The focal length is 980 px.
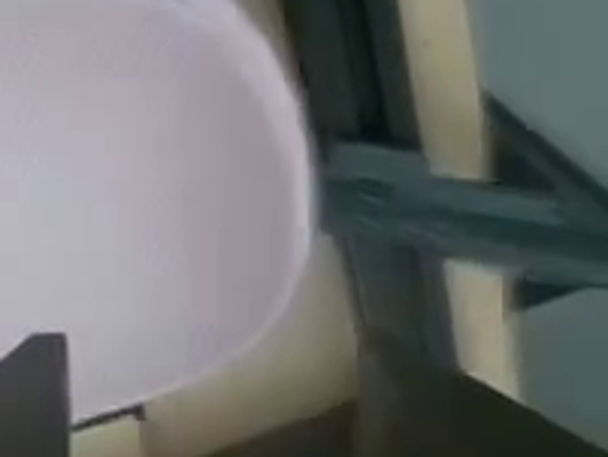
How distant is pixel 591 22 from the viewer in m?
1.21

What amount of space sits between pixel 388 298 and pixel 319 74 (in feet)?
0.20

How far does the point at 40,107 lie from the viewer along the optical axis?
161 millimetres

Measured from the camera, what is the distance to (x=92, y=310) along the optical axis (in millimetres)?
187

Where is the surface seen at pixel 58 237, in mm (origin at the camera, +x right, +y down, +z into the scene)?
(-45, 2, 177)

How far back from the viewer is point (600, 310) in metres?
1.48

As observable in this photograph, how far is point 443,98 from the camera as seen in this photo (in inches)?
8.28

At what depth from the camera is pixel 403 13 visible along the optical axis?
0.647 ft

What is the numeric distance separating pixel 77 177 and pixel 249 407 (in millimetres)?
99

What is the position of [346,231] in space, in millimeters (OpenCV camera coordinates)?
(8, 1, 203)

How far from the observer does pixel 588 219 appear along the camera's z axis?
223 millimetres

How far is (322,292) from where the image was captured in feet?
0.77

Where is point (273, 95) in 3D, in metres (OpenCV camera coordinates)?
(-0.005, -0.020, 0.152)

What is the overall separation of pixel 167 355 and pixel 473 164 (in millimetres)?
78

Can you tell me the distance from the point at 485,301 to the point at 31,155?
0.404 ft

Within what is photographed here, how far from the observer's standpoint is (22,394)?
0.09 m
